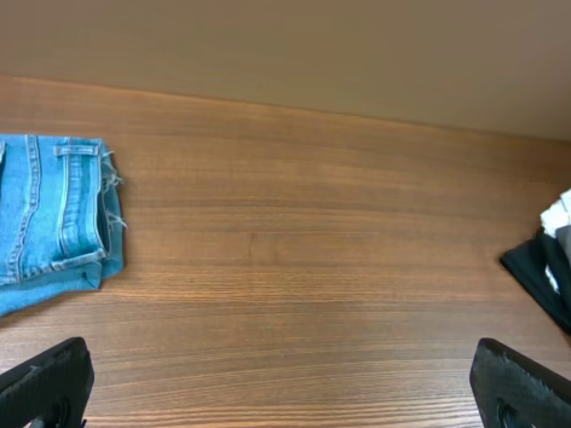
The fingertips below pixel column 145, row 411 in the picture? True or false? false
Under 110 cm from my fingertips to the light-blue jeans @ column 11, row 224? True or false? true
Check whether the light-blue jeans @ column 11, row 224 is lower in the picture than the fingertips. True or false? false
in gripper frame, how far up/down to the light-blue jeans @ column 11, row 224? down: 11.6 cm
